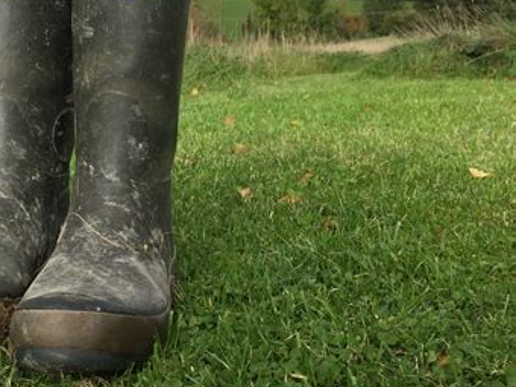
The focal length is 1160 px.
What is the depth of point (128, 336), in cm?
85.8
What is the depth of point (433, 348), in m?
0.889
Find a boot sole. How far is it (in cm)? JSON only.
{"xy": [84, 340], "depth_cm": 84.0}
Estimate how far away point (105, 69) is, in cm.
97.6
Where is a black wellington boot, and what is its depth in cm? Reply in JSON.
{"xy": [116, 164], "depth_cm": 97.0}
